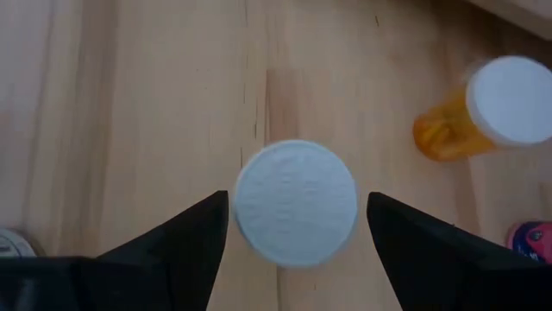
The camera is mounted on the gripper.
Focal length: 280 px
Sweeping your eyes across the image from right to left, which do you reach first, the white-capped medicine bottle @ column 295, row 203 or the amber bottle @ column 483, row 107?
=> the amber bottle
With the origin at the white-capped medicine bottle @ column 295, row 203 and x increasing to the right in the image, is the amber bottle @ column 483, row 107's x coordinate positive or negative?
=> positive
